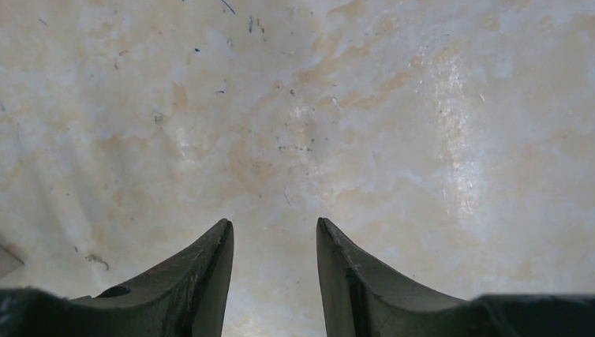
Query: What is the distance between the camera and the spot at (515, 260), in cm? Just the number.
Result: 24.8
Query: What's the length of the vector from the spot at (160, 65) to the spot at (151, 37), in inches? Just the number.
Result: 0.8
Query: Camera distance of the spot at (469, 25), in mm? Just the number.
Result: 213
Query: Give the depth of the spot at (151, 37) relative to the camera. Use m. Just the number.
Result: 0.250
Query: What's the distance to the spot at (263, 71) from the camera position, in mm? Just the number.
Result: 243
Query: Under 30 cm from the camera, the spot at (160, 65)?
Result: Yep
